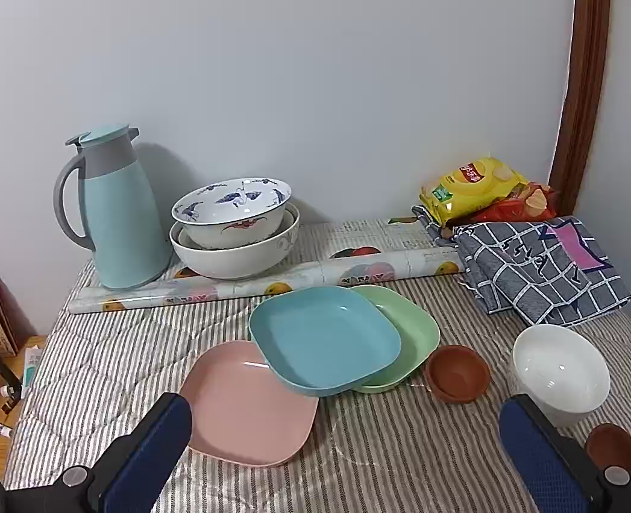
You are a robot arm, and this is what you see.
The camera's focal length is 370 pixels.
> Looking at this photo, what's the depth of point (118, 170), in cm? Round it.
Estimated at 46 centimetres.
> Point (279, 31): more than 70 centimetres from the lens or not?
No
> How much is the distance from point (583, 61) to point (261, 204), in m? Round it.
Looks like 0.69 metres.
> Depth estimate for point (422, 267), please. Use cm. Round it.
52 centimetres from the camera.
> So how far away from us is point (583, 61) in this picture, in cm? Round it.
I'd estimate 52 centimetres.
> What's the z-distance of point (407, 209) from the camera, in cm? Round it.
Approximately 70 centimetres.
